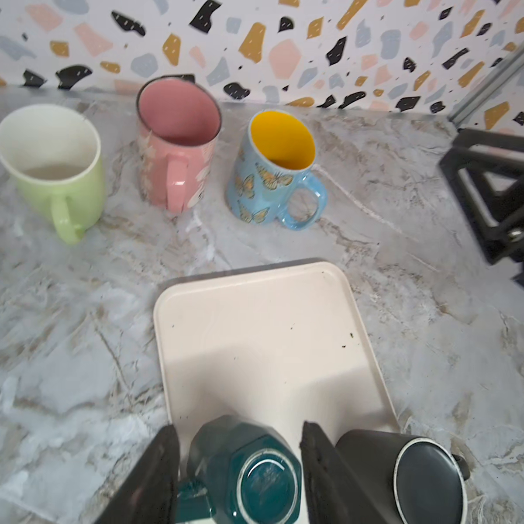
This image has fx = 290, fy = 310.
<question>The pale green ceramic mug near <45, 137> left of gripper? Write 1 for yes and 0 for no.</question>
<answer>1</answer>
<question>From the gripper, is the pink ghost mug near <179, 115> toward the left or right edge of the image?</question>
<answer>left</answer>
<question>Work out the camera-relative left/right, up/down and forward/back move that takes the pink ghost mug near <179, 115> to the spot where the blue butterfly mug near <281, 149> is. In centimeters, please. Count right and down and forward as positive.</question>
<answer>12.4, 2.2, 3.9</answer>
